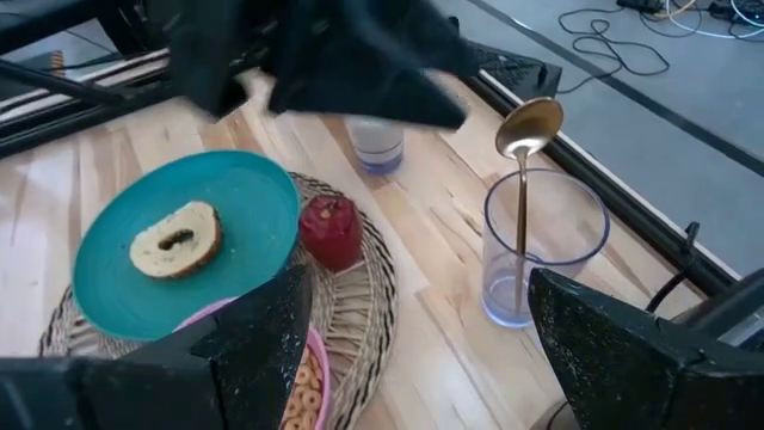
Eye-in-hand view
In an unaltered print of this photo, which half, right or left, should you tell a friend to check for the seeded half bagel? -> left
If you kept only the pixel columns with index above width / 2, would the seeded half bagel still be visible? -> no
